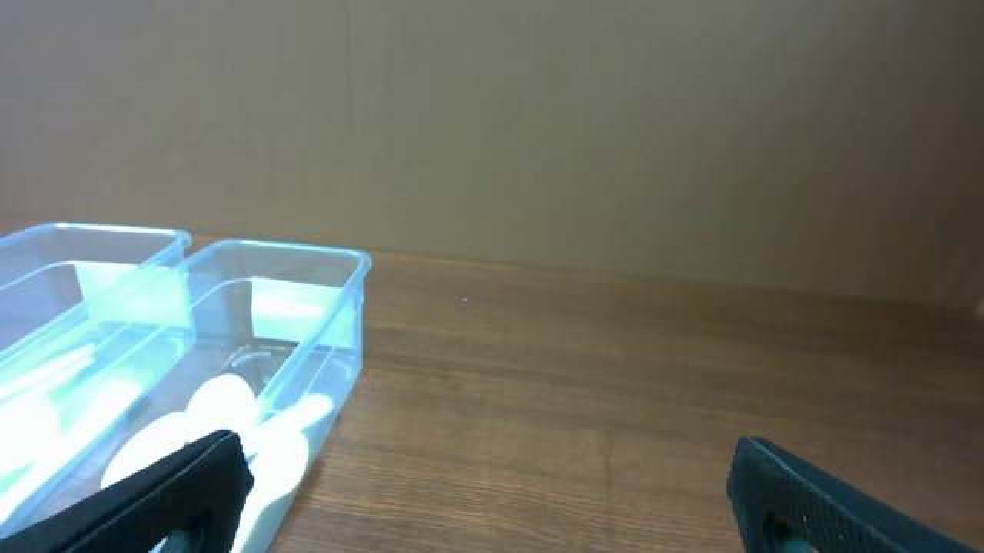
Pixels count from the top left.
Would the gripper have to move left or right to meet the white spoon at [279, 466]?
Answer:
left
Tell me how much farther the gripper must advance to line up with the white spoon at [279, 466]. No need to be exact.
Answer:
6 inches
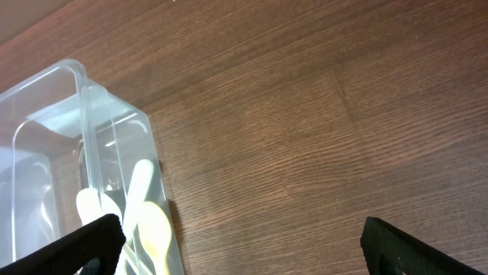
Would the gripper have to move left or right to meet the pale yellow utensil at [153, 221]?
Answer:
left
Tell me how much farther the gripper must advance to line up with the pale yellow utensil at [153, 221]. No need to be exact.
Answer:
4 inches
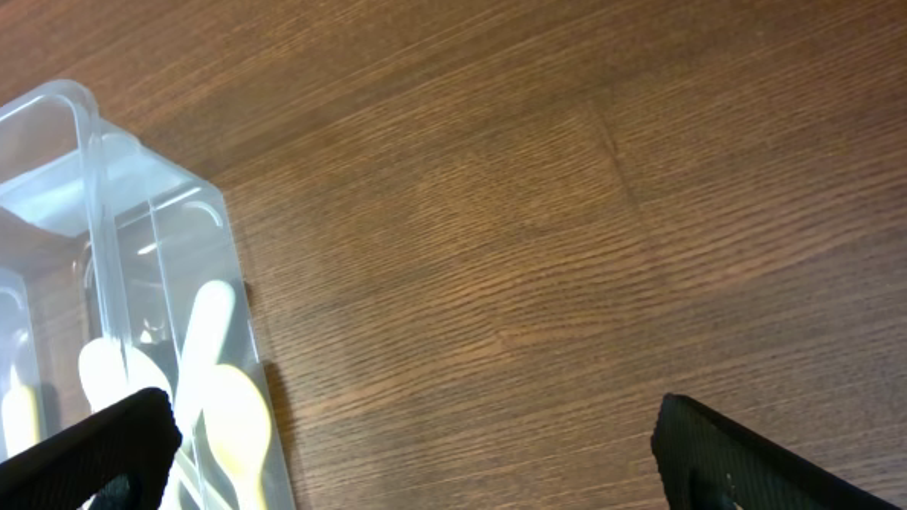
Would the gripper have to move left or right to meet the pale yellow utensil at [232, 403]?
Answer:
left
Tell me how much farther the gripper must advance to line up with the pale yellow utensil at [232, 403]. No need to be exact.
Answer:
4 inches
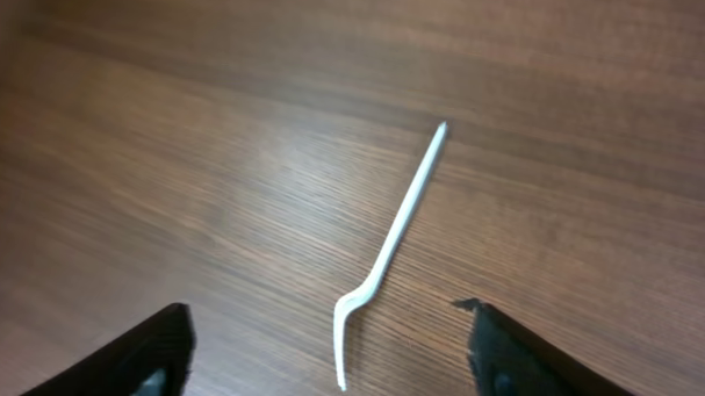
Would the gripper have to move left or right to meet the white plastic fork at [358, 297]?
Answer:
right
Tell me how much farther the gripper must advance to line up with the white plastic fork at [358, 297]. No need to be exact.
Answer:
4 inches
